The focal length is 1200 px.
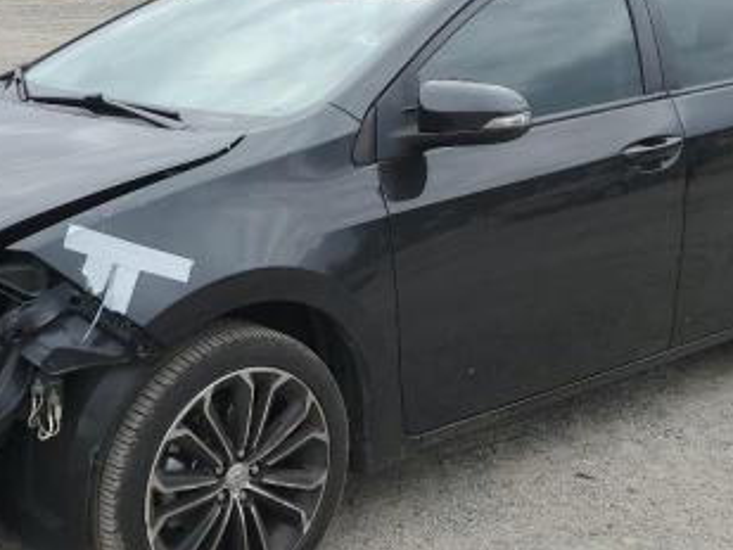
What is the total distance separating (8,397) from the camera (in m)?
2.59

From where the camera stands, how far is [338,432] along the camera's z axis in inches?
126

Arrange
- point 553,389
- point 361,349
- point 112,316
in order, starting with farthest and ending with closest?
point 553,389 > point 361,349 > point 112,316

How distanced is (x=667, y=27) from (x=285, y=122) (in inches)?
64.9

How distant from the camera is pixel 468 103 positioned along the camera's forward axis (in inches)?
124

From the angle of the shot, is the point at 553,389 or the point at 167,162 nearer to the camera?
the point at 167,162

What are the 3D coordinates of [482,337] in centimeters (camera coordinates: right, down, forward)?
(33, 18, 349)

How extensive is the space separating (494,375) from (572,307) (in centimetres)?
37

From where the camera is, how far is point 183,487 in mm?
2891

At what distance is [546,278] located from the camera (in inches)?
143

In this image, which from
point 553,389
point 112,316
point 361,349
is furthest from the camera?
point 553,389

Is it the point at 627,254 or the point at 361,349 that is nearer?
the point at 361,349

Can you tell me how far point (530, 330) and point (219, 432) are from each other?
112 centimetres

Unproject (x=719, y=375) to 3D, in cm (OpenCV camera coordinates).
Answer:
(141, 40, 491)

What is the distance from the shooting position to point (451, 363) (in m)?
3.43

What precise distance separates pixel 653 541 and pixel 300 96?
1.65 m

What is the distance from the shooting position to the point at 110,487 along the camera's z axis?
2.73 m

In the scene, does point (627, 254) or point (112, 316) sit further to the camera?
point (627, 254)

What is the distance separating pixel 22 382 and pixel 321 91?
3.88 feet

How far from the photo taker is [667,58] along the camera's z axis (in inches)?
161

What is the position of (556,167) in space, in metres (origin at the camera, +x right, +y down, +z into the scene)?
(0.56, -0.32, 3.62)

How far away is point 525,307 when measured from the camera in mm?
3594

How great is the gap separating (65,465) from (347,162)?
1.07 m
